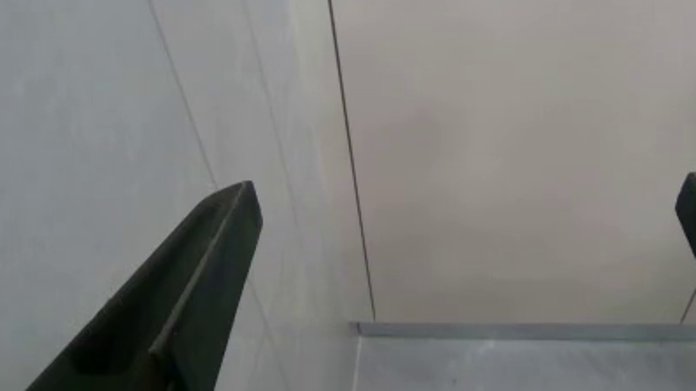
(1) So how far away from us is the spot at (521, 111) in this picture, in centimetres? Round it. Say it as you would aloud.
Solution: Fifty-one centimetres.
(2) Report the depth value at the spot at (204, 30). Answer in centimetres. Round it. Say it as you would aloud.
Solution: Thirty-two centimetres.
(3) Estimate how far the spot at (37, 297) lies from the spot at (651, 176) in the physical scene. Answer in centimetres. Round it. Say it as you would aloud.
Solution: Fifty-four centimetres.
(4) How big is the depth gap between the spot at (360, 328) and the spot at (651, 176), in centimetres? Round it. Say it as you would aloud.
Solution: Thirty centimetres.
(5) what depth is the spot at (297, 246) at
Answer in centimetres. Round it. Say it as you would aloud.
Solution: Fifty centimetres.
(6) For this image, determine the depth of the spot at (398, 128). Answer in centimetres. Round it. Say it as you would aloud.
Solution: Fifty-four centimetres.
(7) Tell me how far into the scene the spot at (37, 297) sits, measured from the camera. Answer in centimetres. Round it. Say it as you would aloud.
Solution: Twenty-one centimetres.
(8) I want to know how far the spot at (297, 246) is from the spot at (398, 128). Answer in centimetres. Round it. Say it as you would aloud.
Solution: Fifteen centimetres.
